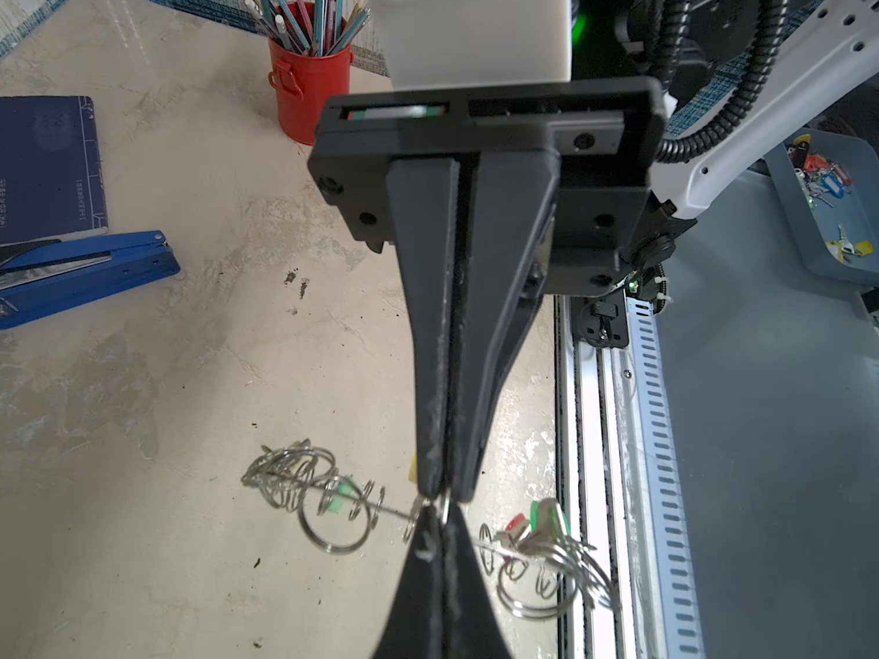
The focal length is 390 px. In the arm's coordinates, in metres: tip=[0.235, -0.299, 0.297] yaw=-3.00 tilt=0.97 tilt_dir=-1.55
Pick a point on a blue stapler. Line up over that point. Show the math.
Blue stapler: pixel (38, 278)
Spot straight below the gripper: (377, 524)
Error right in the image: about -0.308 m
Error up in the image: about 0.181 m
Image right, in the arm's axes = (cos(yaw), sin(yaw)) = (cos(-3.00), sin(-3.00)) = (-0.990, -0.141)
Image up, in the arm's axes = (-sin(yaw), cos(yaw)) = (0.141, -0.990)
Move = error right * image right + error up * image up = -0.308 * (-0.990, -0.141) + 0.181 * (0.141, -0.990) = (0.330, -0.136) m
Target = tip + move = (0.235, -0.299) + (0.330, -0.136) = (0.565, -0.435) m
Distance to move = sqrt(0.330^2 + (-0.136)^2) = 0.357 m
Lined up to begin with (within 0.02 m)? 0.357 >= 0.02, so no
